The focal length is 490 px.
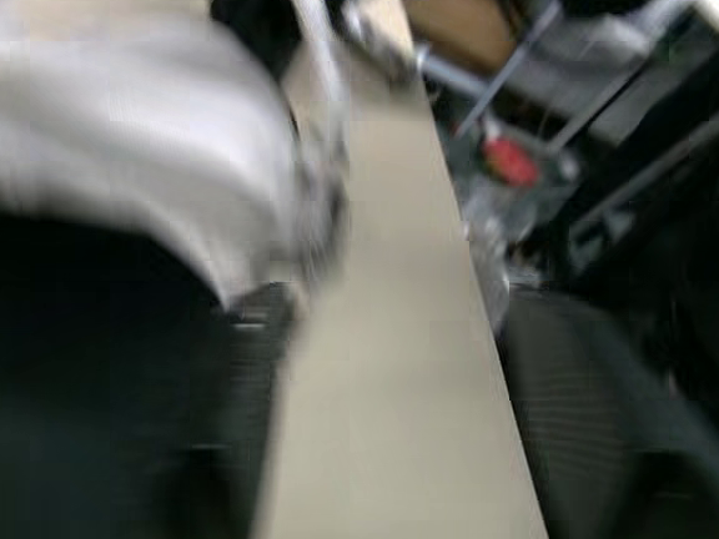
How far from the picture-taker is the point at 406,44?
0.424 metres

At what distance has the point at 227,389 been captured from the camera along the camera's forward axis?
2.53 inches

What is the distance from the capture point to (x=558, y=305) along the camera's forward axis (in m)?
0.086

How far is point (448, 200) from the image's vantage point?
0.341m

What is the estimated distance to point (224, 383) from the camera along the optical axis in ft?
0.213

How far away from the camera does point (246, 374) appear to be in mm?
69

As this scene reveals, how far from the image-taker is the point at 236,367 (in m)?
0.068
